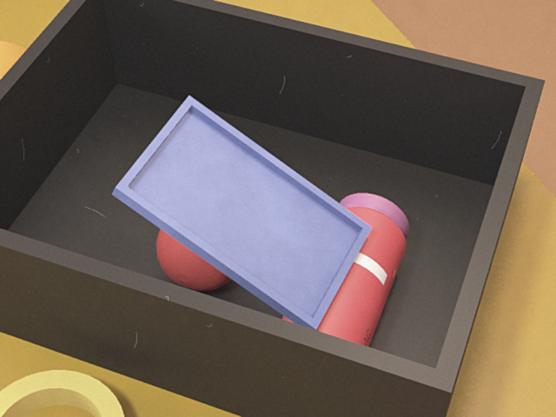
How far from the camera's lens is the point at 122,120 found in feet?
2.901

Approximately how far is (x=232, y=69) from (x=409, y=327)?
0.283 metres

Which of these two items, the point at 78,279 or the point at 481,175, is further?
the point at 481,175

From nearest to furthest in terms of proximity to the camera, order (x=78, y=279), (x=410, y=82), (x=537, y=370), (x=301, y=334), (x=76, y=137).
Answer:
(x=301, y=334), (x=78, y=279), (x=537, y=370), (x=410, y=82), (x=76, y=137)

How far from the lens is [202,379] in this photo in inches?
26.20

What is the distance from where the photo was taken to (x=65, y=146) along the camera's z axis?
85.2cm

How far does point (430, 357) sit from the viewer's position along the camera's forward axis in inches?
28.16

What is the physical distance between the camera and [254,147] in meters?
0.691

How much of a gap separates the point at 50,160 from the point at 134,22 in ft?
0.473

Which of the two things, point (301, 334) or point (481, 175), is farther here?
point (481, 175)

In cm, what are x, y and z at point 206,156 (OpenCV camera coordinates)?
(-5.1, -3.7, 67.9)

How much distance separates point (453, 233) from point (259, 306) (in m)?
0.178

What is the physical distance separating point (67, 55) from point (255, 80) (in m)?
0.165

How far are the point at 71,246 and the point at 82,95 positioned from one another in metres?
0.151

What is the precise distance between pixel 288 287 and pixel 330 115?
0.234 meters

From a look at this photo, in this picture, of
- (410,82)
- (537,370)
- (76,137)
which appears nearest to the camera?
(537,370)

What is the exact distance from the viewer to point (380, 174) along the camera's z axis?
840 mm

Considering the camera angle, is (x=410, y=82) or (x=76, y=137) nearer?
(x=410, y=82)

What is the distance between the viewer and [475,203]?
32.19 inches

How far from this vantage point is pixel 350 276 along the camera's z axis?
0.684 meters

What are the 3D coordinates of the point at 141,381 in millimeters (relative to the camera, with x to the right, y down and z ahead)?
(-102, 129, 704)

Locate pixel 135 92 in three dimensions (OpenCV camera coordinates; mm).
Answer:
(-137, -111, 910)

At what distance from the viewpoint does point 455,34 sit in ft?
7.210
